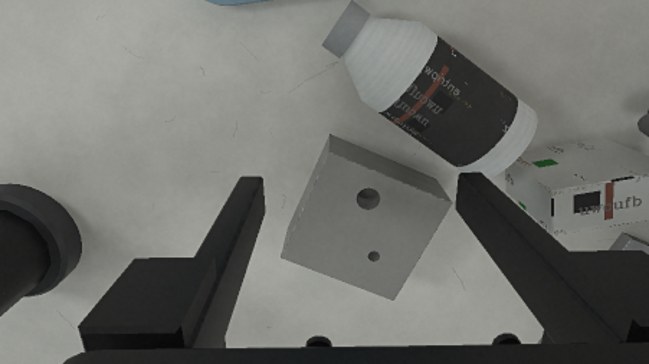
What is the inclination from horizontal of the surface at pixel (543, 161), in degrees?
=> 90
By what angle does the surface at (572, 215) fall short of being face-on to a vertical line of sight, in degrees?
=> 0
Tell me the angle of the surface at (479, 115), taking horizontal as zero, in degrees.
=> 11
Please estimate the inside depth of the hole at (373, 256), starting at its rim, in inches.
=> 0.3
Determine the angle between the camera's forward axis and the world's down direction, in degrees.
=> 23
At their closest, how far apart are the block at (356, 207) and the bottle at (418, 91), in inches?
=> 0.7
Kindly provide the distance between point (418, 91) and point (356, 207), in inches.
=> 3.2
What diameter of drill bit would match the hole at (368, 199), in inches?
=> 0.6
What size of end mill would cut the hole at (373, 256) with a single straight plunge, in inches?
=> 0.3
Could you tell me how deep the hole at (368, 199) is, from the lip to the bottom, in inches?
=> 0.7
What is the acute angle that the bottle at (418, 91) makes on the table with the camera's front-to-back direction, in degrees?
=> 59
